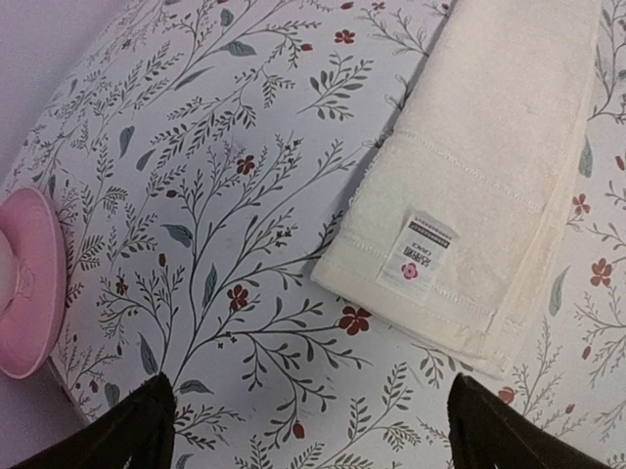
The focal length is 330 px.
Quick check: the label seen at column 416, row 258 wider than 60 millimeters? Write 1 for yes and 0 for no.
0
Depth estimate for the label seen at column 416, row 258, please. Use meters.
Roughly 0.186 meters.
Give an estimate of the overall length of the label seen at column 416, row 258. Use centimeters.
Approximately 4.8 centimeters.
